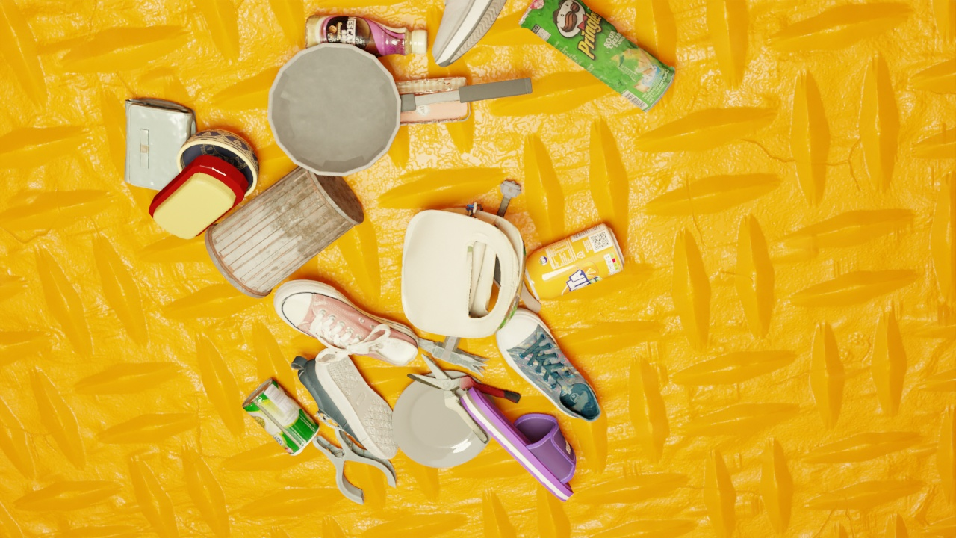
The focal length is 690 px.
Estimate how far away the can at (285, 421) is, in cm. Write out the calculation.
Edge pixels: (252, 391), (307, 445)
Real span across the line of sight ≈ 12.8 cm
Span in the image = √((307 − 252)² + (445 − 391)²) = 77 px
Distance = focal length × real span ÷ span in the image = 690 × 12.8 ÷ 77 = 114.7 cm
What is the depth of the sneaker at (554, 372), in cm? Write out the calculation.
Edge pixels: (505, 324), (599, 417)
Real span across the line of sight ≈ 21.0 cm
Span in the image = √((599 − 505)² + (417 − 324)²) = 132 px
Distance = focal length × real span ÷ span in the image = 690 × 21.0 ÷ 132 = 109.8 cm
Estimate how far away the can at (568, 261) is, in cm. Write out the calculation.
Edge pixels: (526, 282), (618, 244)
Real span across the line of sight ≈ 15.2 cm
Span in the image = √((618 − 526)² + (282 − 244)²) = 100 px
Distance = focal length × real span ÷ span in the image = 690 × 15.2 ÷ 100 = 104.9 cm
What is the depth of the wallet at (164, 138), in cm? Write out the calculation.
Edge pixels: (158, 99), (158, 190)
Real span across the line of sight ≈ 13.5 cm
Span in the image = 190 − 99 = 91 px
Distance = focal length × real span ÷ span in the image = 690 × 13.5 ÷ 91 = 102.4 cm
